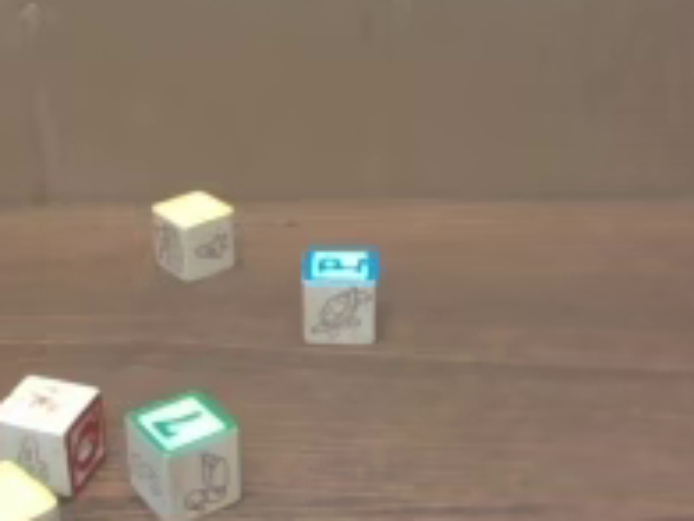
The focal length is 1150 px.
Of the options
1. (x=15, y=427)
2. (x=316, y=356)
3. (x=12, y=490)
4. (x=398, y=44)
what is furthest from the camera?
(x=398, y=44)

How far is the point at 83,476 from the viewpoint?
404mm

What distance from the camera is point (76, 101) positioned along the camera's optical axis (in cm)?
61.5

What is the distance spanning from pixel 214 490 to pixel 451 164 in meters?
0.289

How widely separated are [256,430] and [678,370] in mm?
167

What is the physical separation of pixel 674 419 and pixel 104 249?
275mm

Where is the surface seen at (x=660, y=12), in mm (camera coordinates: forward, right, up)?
(604, 146, 120)

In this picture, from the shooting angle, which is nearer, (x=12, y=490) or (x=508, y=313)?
(x=12, y=490)

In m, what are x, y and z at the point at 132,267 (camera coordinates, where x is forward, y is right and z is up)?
(0.564, -0.106, -0.004)

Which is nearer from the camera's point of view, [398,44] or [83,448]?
[83,448]

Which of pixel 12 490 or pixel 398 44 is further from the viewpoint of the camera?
pixel 398 44

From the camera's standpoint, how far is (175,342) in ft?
1.643

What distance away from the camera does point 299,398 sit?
18.22 inches

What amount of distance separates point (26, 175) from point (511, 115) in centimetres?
26.2

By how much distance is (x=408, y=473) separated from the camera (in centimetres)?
42.3

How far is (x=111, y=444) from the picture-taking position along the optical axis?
16.91 inches

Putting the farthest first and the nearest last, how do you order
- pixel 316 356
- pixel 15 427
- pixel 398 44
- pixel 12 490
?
pixel 398 44 → pixel 316 356 → pixel 15 427 → pixel 12 490

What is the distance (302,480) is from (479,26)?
0.281 metres

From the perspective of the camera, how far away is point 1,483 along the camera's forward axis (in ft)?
1.177

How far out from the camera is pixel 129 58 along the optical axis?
23.80 inches

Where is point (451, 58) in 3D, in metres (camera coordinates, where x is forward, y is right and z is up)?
(0.610, 0.049, 0.102)

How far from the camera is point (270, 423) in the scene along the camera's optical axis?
1.467 feet

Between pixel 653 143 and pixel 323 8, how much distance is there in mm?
180
